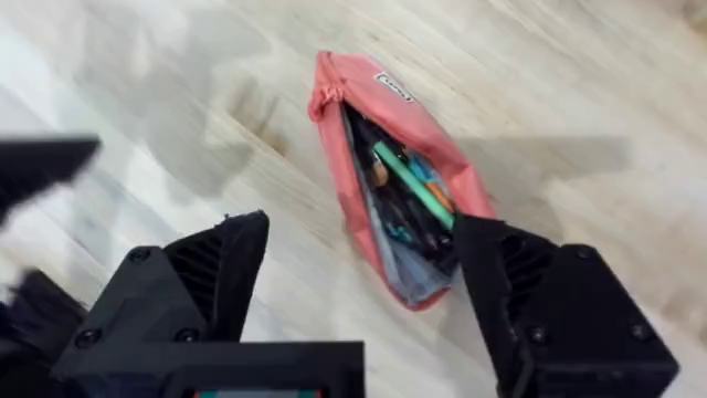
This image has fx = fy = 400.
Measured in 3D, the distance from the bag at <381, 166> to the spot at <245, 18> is 21.0 cm.
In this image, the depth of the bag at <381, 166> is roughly 35.3 cm.
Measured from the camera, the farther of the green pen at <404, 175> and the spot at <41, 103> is the spot at <41, 103>.
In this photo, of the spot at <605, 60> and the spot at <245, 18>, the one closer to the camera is the spot at <605, 60>.
